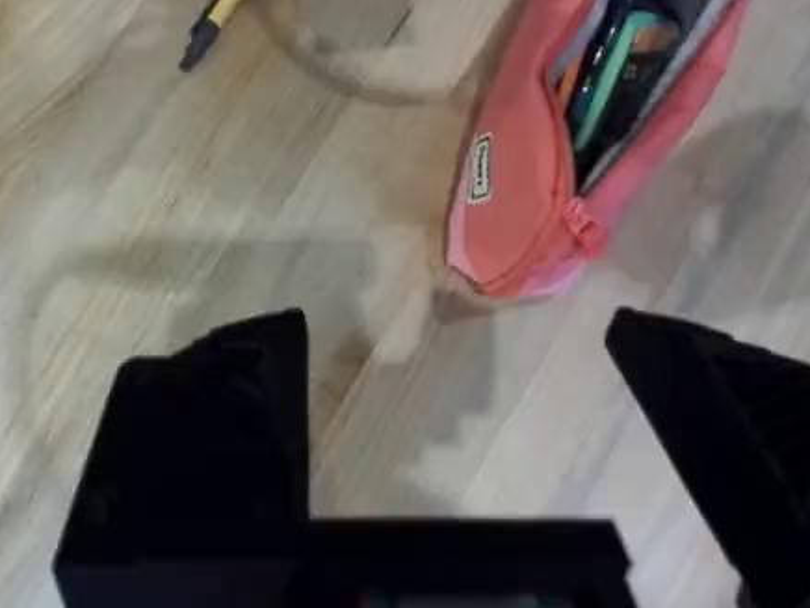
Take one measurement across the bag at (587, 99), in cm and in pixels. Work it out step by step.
True span ≈ 9.6 cm
Edges: (502, 61), (676, 140)
Apparent span = √((676 − 502)² + (140 − 61)²) = 191 px
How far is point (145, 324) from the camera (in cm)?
39.3
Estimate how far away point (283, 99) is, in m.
0.407
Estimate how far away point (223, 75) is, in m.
0.406
